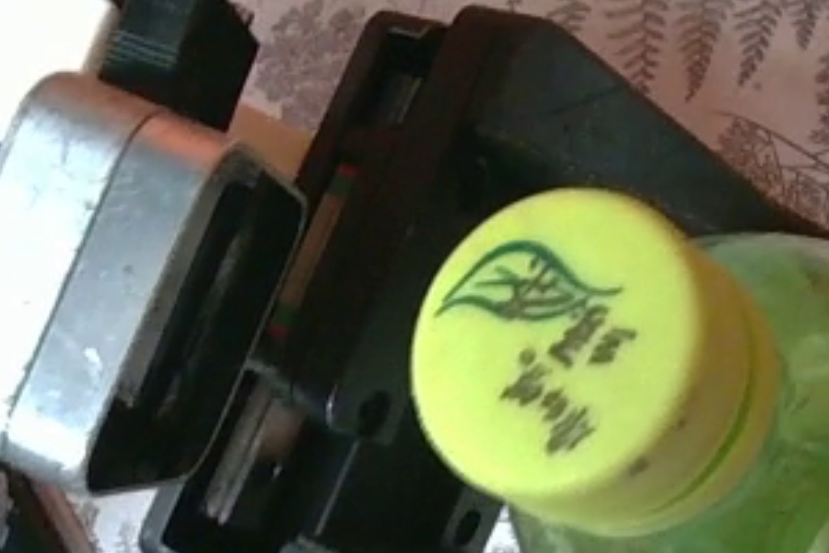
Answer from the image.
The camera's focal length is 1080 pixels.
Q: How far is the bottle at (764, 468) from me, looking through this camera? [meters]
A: The bottle at (764, 468) sits about 0.108 meters away.
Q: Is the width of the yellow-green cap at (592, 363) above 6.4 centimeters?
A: No
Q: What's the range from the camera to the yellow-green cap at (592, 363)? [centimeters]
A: Depth: 9.1 centimeters.
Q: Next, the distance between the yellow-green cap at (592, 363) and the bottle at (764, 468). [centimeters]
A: I get 2.8 centimeters.
